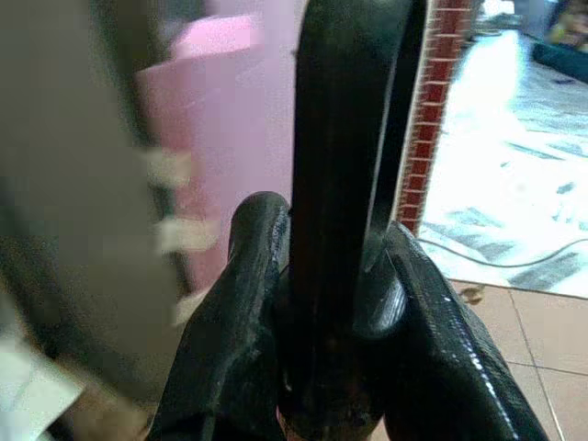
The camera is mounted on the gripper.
Which one is deeper in the image, point (221, 158) or point (178, 141)?
[A] point (221, 158)
[B] point (178, 141)
A
Not the pixel distance, the real one: how far is point (445, 292) from point (193, 53)?
[A] 291 millimeters
[B] 159 millimeters
A
Give me the range from the camera to point (170, 279).
[A] 104 millimeters
[B] 211 millimeters
[C] 875 millimeters
[D] 430 millimeters
D
How far from the camera would you say point (426, 165) is?
[A] 4474 millimeters
[B] 994 millimeters
[C] 9492 millimeters
[D] 2109 millimeters
B
